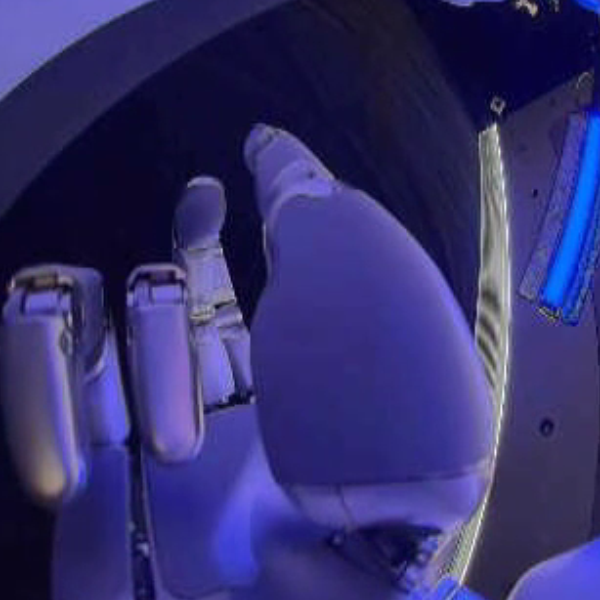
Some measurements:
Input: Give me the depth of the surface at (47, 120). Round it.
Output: around 13 cm
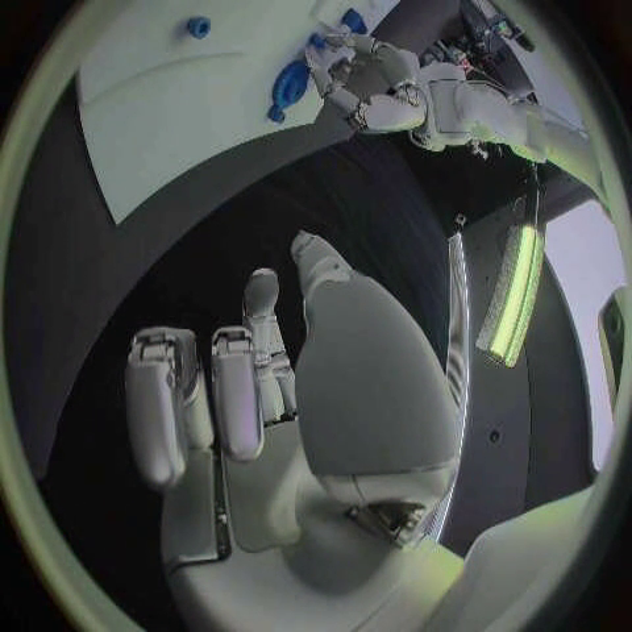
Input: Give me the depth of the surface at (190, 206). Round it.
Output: around 20 cm
